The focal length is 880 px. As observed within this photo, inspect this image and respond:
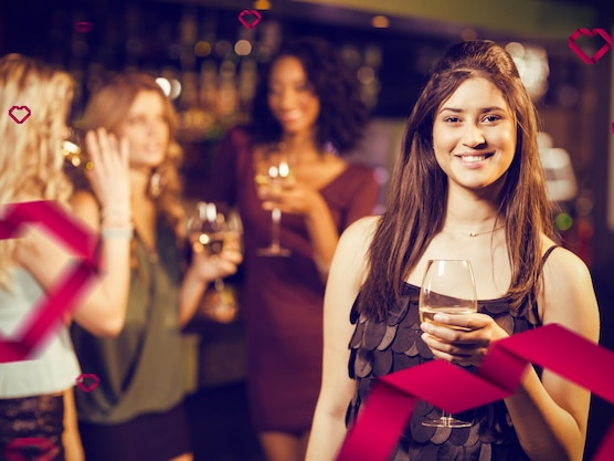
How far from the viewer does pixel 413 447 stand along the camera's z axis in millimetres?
1641

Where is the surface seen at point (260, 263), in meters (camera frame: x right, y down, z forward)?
(-0.13, 0.09, 2.49)

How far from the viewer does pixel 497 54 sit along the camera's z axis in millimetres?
1612

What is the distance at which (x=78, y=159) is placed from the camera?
221cm

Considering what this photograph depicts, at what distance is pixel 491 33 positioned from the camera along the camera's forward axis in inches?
178

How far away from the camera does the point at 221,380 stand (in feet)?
13.7

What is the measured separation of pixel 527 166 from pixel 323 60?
96 cm

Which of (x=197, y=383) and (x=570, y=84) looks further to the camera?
(x=570, y=84)

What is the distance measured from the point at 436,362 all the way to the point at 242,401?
3349 mm

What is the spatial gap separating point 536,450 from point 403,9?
244 centimetres

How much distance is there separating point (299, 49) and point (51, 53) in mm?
2518

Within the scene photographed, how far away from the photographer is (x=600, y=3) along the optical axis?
16.8ft

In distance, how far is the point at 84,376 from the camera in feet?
7.12

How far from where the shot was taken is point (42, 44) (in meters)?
4.67

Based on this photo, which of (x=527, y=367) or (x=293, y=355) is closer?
(x=527, y=367)

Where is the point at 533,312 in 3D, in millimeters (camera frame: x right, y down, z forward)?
(404, 146, 1580)

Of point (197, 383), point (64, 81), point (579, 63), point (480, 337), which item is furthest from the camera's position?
point (579, 63)

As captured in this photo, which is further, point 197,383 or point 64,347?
point 197,383

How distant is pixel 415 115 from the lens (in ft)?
5.51

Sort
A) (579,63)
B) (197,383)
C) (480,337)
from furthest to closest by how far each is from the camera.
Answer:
(579,63) > (197,383) > (480,337)

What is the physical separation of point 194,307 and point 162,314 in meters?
0.11

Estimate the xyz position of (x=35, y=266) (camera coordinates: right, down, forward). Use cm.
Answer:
(-63, 9, 205)

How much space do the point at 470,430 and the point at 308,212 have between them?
85 centimetres
